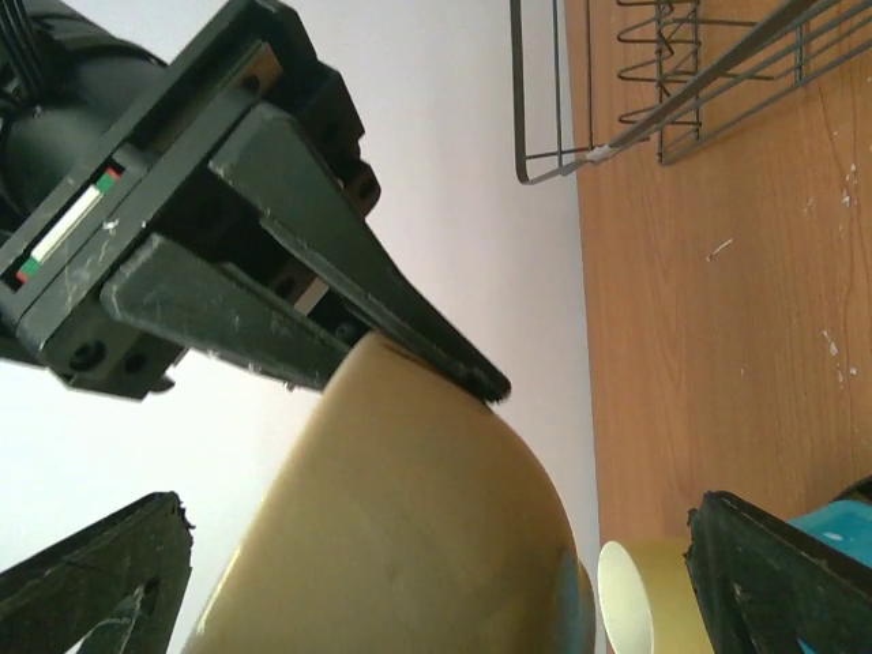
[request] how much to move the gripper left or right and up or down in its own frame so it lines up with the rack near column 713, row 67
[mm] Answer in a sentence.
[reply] The in-plane displacement from the gripper axis to the rack near column 713, row 67 amounts to 114 mm right and 78 mm up.
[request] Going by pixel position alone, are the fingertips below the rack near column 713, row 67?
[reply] Yes.
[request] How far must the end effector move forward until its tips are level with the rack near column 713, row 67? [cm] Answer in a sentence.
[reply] In the pointing direction, the distance still to close between the jaws and the rack near column 713, row 67 is 17.4 cm.
